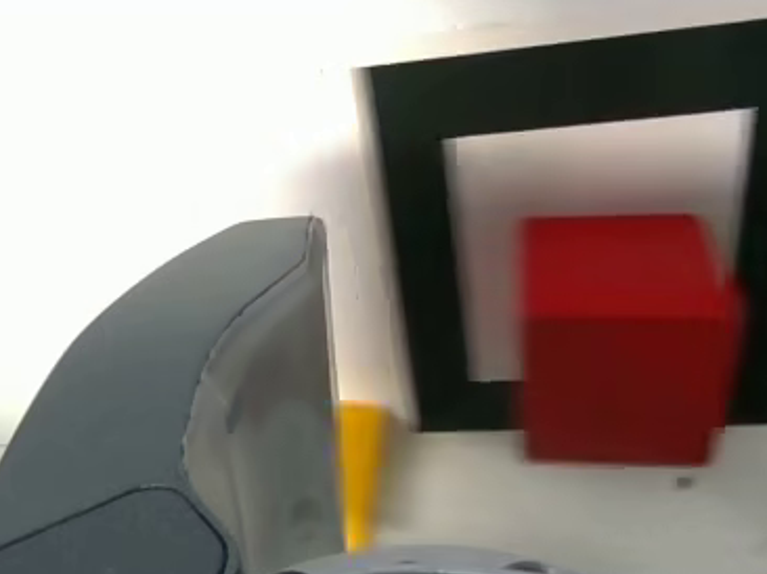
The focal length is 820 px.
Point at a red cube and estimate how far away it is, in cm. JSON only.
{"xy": [631, 311], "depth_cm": 15.8}
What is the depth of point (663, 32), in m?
0.163
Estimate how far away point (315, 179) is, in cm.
19.5
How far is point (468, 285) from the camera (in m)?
0.204
